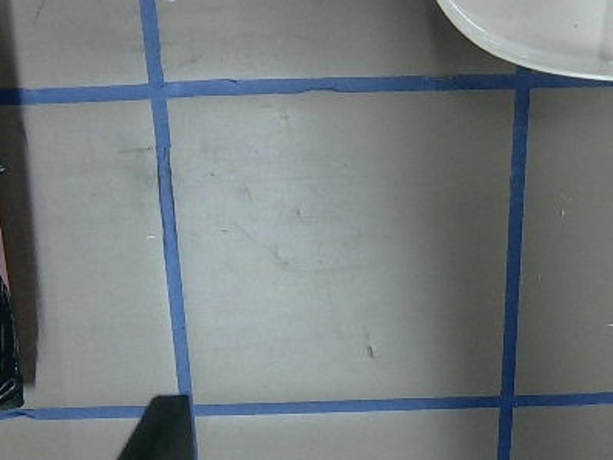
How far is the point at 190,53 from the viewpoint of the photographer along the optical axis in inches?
18.35

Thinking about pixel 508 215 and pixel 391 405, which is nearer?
pixel 508 215

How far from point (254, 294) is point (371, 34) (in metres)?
0.20

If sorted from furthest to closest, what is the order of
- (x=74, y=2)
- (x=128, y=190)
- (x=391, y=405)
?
(x=391, y=405) > (x=128, y=190) > (x=74, y=2)

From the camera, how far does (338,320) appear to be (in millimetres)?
516

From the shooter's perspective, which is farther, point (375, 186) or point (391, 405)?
point (391, 405)

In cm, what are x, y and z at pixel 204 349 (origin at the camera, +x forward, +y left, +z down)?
(52.7, 7.3, 8.6)

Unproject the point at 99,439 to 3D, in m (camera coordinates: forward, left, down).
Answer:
(0.552, 0.154, 0.156)

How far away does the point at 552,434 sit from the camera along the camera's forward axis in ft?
1.76

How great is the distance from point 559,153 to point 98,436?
1.285ft

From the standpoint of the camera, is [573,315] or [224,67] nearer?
[224,67]

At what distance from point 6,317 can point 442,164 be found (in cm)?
30.4

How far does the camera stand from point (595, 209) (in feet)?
1.59

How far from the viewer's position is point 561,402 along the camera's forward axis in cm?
52.8

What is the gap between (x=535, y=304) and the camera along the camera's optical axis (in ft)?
1.66

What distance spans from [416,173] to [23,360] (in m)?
0.31

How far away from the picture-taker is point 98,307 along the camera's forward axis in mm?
521

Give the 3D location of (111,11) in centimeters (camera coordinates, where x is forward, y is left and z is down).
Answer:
(46.0, 12.1, -13.7)

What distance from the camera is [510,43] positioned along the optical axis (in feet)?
1.47

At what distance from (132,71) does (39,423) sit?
271 mm

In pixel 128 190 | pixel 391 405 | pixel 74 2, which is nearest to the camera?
pixel 74 2

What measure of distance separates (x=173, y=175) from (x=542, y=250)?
258mm

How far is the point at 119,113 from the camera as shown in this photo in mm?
479
